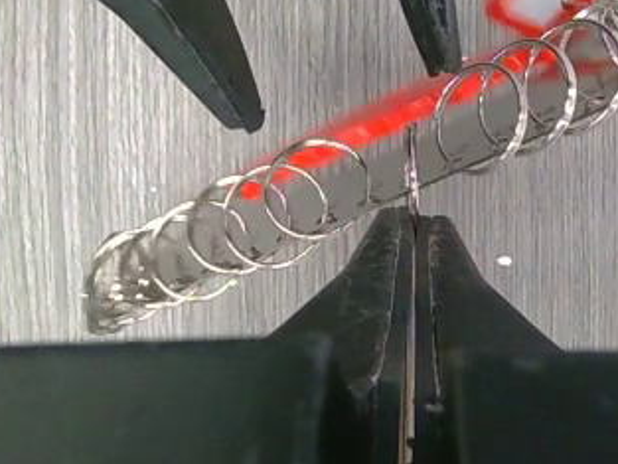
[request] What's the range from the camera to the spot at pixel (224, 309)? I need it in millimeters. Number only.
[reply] 301
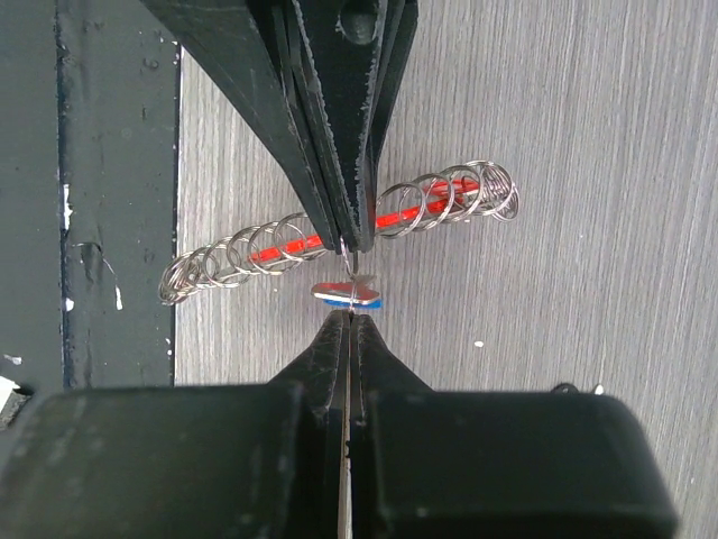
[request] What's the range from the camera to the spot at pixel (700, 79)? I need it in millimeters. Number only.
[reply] 275
